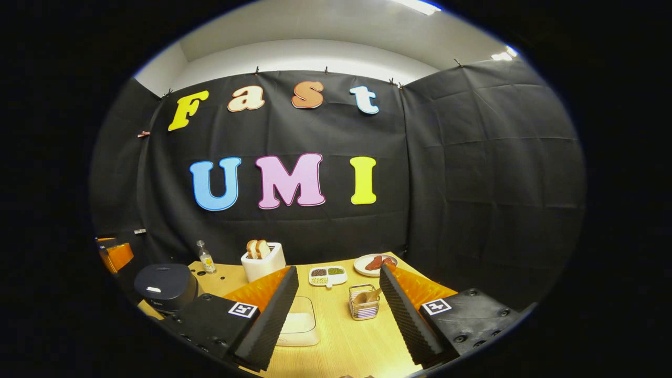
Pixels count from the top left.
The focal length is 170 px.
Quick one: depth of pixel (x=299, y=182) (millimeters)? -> 884 mm
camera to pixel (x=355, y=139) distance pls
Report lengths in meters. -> 1.006 m
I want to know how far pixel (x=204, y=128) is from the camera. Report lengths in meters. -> 0.681 m
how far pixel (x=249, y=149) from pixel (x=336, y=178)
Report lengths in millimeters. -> 523 mm
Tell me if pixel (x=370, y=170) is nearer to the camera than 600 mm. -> no
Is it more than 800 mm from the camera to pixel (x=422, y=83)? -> yes
